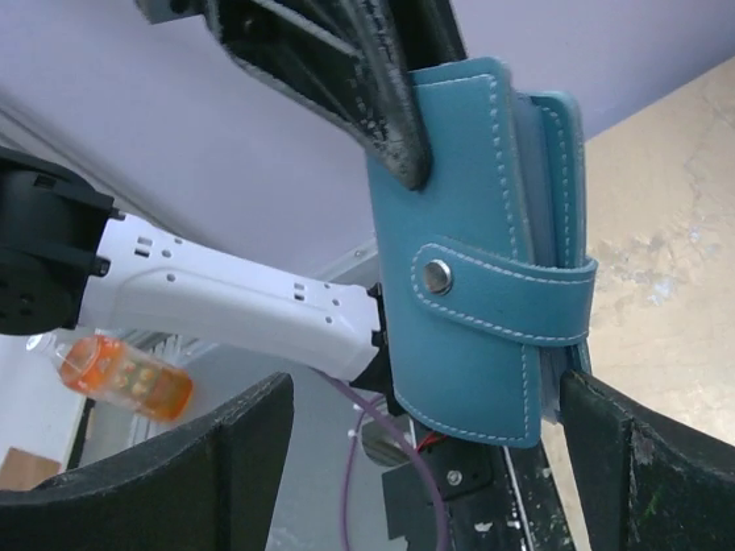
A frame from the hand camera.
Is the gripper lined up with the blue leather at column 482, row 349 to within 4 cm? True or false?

true

